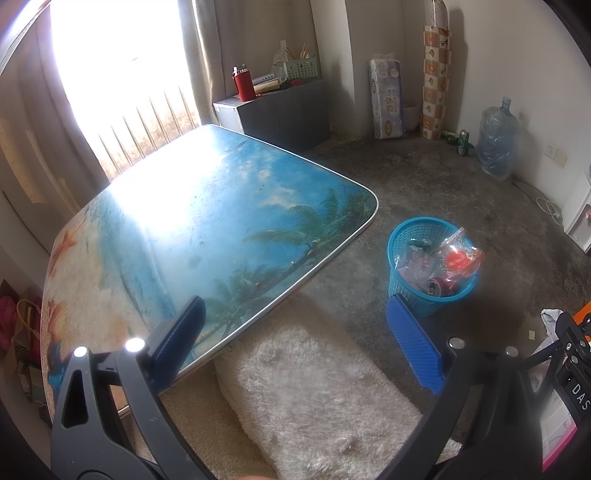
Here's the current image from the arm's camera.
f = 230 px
What's the z-distance of the point at (317,212) from the camera? A rough figure will do.
Approximately 26 cm.
Camera distance of the point at (357,145)? A rough figure will do.
The point at (357,145) sits about 128 cm away.
Please report the distance between the lens and the point at (337,159). A rough figure will do.
Roughly 119 cm from the viewpoint.
is the point at (247,426) more distant from the lens than the point at (163,276)
no
How far is the point at (317,212) away from the point at (357,145)? A rough figure will do.
approx 119 cm
Could you estimate how far the point at (448,97) is from the camera? A rough figure will do.
About 109 cm.
Tell me the distance from the viewpoint to the point at (159,165). A rough figure will do.
I'd estimate 44 cm.
Give me the direct distance from the point at (448,97) to the point at (337,159). A rough figure will do.
About 98 cm, straight-line.
